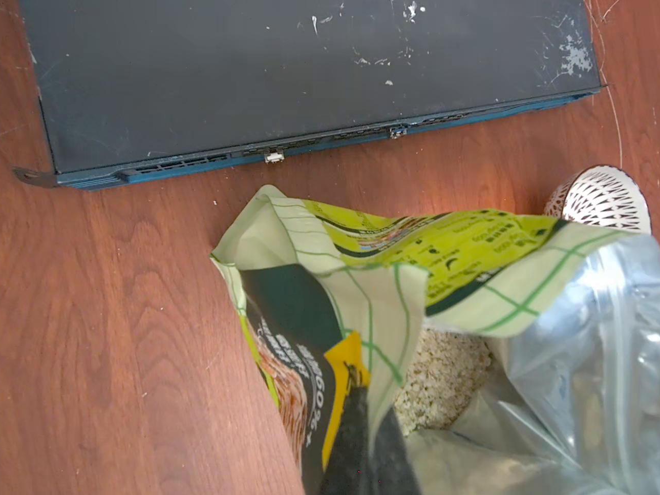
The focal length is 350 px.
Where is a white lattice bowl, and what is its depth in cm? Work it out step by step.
Pixel: (599, 198)
Edges: (557, 189), (646, 202)
Size in the image = sqrt((646 - 557)**2 + (202 - 189)**2) = 90 px
True size ~ 9.1 cm
Distance = focal length * true size / size in the image = 350 * 9.1 / 90 = 35.4 cm
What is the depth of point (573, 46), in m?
0.333
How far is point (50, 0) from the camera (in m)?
0.195
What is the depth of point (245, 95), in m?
0.228
